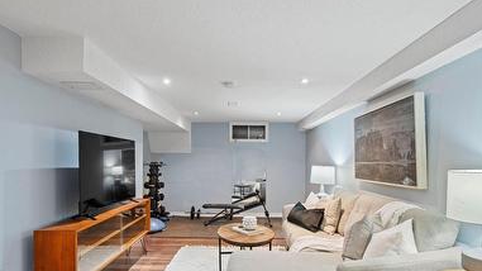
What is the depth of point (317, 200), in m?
4.48
